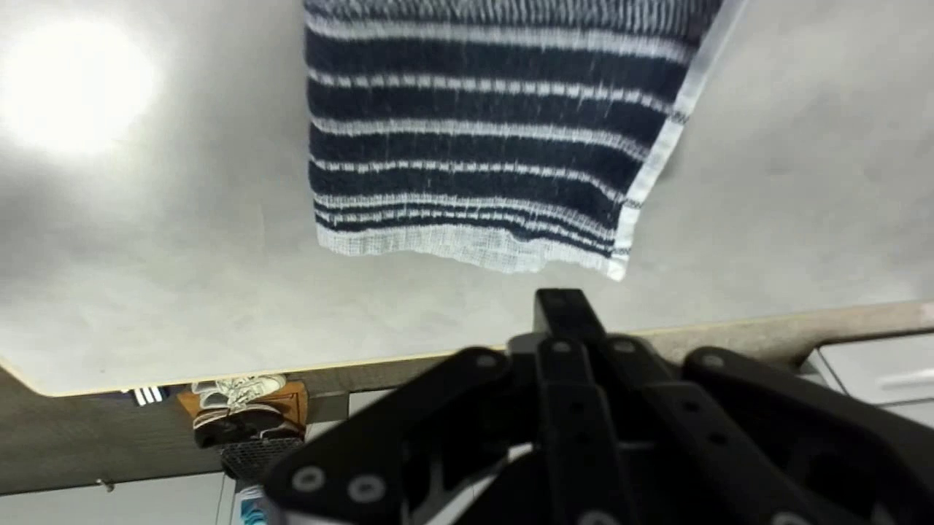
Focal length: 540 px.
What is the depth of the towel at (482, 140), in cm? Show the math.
Real size ~ 15.5 cm
Edges: (309, 140), (676, 140)
Size in pixels = 676 - 309 = 367 px
Depth = focal length * real size / size in pixels = 540 * 15.5 / 367 = 22.8 cm
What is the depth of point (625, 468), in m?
0.082
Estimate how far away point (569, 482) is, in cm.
7.6
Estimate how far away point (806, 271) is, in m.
0.349
